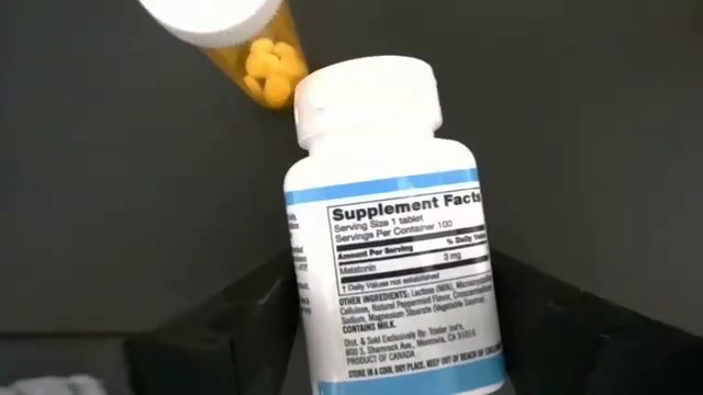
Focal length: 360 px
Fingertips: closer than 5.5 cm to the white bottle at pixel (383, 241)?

Yes.

